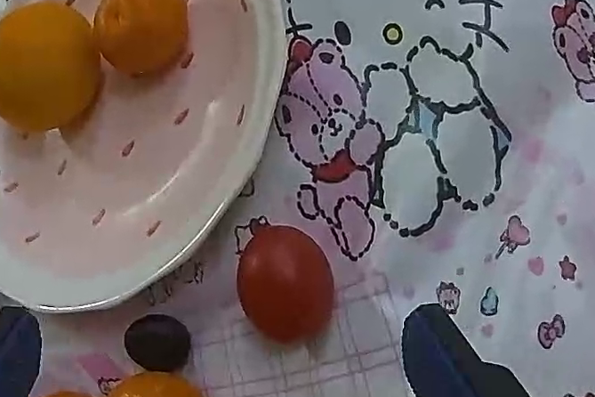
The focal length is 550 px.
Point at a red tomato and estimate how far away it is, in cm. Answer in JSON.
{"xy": [285, 280], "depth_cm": 16.9}
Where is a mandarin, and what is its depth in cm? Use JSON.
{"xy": [141, 22], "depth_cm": 22.6}
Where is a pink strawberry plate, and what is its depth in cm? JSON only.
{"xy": [153, 198], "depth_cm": 23.2}
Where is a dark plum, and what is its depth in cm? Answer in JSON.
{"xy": [158, 340], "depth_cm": 19.7}
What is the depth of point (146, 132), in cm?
24.6
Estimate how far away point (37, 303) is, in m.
0.22
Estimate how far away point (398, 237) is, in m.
0.17
